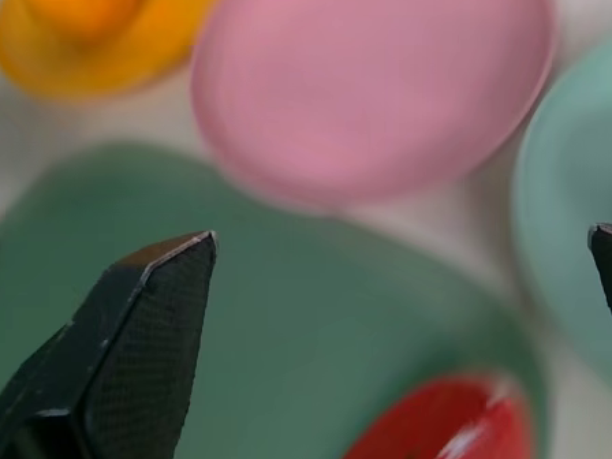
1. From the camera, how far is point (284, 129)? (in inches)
11.6
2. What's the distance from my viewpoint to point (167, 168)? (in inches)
12.3
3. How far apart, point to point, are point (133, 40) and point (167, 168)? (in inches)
4.2
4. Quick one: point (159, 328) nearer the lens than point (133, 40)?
Yes
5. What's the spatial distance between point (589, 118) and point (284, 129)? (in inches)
6.1
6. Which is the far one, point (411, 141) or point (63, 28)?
point (63, 28)
